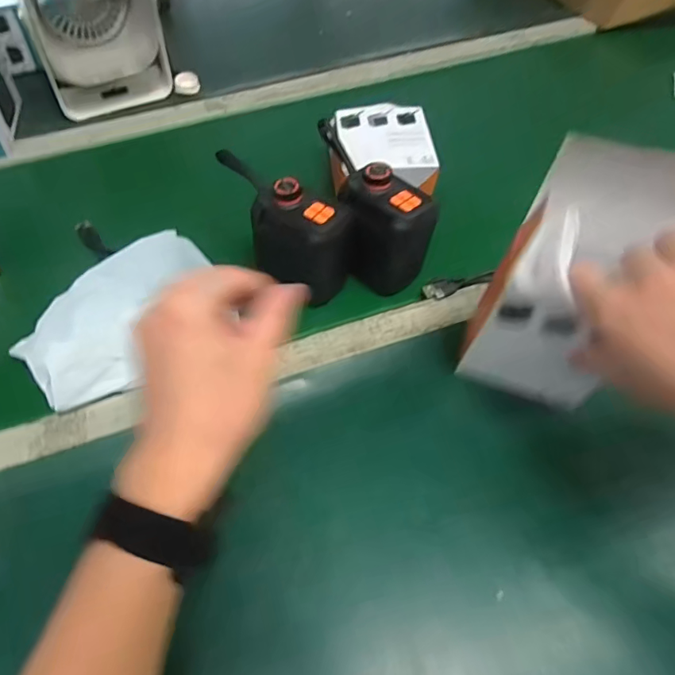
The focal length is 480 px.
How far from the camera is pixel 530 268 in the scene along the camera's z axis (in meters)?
0.362

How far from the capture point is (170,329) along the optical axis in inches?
8.86

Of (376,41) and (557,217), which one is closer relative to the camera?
(557,217)

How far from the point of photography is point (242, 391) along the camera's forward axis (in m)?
0.236

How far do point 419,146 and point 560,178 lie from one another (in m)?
0.232

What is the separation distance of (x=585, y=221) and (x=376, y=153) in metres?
0.254

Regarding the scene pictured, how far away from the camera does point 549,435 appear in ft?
1.332

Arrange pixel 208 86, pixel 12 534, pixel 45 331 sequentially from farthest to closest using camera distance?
pixel 208 86, pixel 45 331, pixel 12 534

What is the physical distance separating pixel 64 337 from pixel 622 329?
0.395 m

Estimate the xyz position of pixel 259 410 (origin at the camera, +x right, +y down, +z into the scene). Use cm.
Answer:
(-4.2, 3.8, 24.0)

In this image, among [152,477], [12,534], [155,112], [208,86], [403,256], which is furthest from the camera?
[208,86]

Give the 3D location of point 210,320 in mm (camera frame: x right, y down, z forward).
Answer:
(-65, -7, 235)

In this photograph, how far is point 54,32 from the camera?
0.649 m

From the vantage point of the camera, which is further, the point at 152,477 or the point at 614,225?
the point at 614,225

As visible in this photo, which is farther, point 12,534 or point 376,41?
point 376,41

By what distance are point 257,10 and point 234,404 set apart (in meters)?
1.104

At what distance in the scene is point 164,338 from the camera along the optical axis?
0.737ft

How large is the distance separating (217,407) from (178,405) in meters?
0.019

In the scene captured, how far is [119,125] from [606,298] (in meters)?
0.636

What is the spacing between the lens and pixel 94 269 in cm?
43.4

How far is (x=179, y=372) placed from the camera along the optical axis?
8.72 inches

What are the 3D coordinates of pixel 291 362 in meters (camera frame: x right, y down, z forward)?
(-0.045, 0.025, 0.432)

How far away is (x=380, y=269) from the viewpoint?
47.8cm
